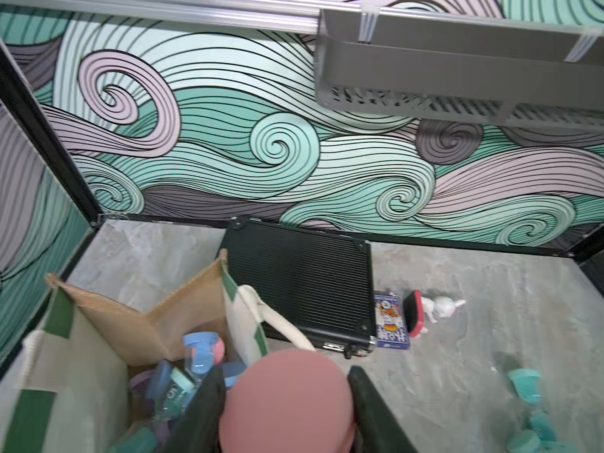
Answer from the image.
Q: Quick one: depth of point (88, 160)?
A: Approximately 49.9 centimetres.
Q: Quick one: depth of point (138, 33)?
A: Approximately 35.9 centimetres.
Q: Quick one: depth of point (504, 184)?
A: Approximately 56.6 centimetres.
